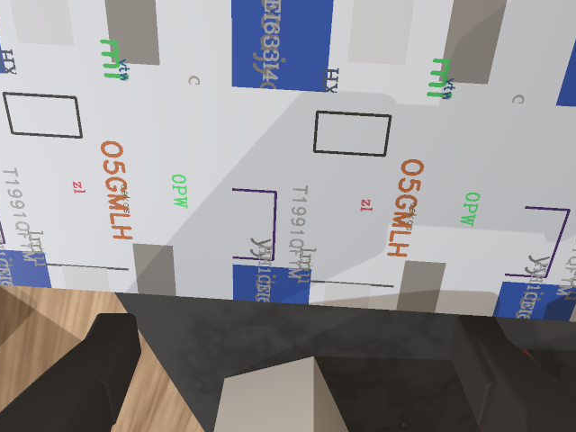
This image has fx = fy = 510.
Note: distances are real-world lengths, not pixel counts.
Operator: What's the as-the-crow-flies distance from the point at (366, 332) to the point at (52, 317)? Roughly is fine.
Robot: 4 inches
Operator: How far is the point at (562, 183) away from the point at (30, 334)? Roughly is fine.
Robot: 7 inches
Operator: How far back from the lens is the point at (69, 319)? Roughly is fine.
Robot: 7 inches
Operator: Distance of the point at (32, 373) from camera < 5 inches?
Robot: No
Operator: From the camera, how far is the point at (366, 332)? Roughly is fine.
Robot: 7 inches
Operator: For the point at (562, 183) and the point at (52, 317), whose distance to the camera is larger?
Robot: The point at (52, 317)
